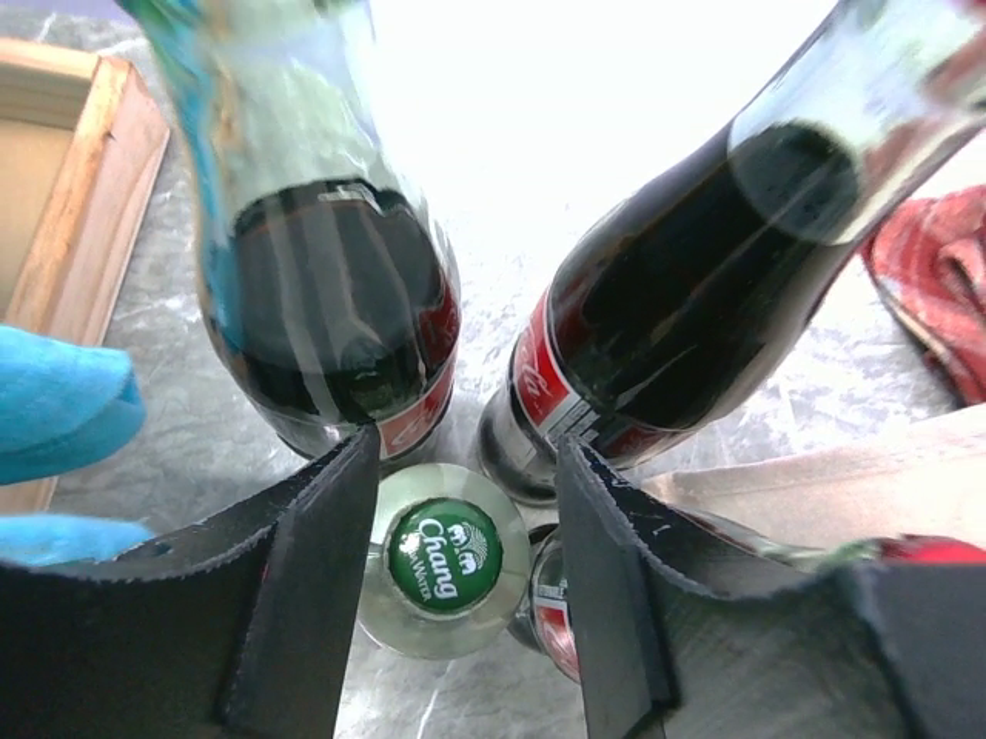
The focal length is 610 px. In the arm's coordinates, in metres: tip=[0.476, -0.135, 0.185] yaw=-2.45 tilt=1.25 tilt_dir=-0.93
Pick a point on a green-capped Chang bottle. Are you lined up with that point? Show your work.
Green-capped Chang bottle: pixel (450, 550)
Spot straight below the gripper: (428, 523)
Error right in the picture ≈ -0.003 m
Error up in the picture ≈ -0.026 m
Picture right, in the arm's axes = (cos(yaw), sin(yaw)) = (cos(-2.45), sin(-2.45)) = (-0.770, -0.638)
Picture up, in the arm's axes = (-sin(yaw), cos(yaw)) = (0.638, -0.770)
Move = error right × picture right + error up × picture up = -0.003 × (-0.770, -0.638) + (-0.026) × (0.638, -0.770) = (-0.014, 0.022) m
Target = tip + move = (0.476, -0.135) + (-0.014, 0.022) = (0.462, -0.113) m
Distance to move = √((-0.014)² + 0.022²) = 0.026 m
Lined up (within 0.02 m)? 0.026 ≥ 0.02, so no
